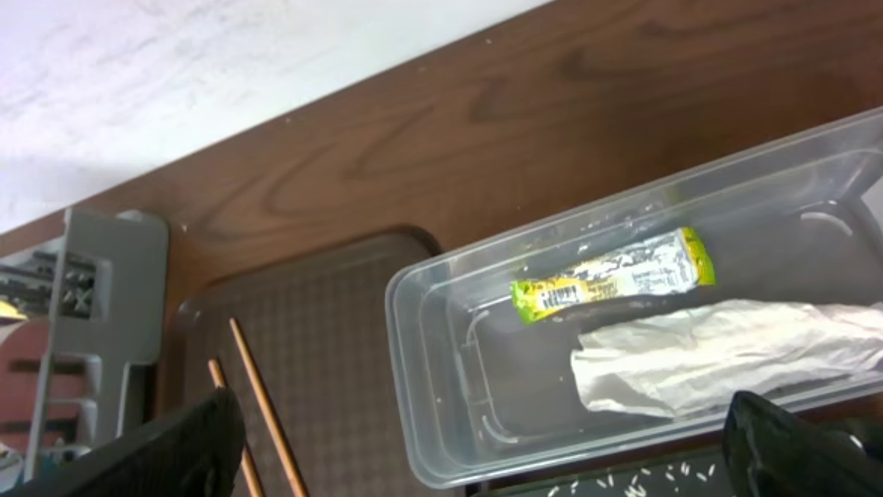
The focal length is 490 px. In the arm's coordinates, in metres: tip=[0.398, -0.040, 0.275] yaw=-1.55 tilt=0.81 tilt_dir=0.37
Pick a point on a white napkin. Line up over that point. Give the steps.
White napkin: pixel (659, 366)
Where the gripper would land: (611, 422)
Gap right in the image ≈ 0.036 m
Gap up in the image ≈ 0.035 m
Image right, in the arm's axes = (cos(yaw), sin(yaw)) = (cos(-1.55), sin(-1.55)) = (0.021, -1.000)
Image up, in the arm's axes = (-sin(yaw), cos(yaw)) = (1.000, 0.021)
Move = gap right · image right + gap up · image up = 0.036 · (0.021, -1.000) + 0.035 · (1.000, 0.021) = (0.036, -0.035) m
New position = tip + move = (0.398, -0.040) + (0.036, -0.035) = (0.434, -0.075) m
Distance to move = √(0.036² + (-0.035)²) = 0.050 m
Lined up already (within 0.02 m)? 0.050 ≥ 0.02, so no
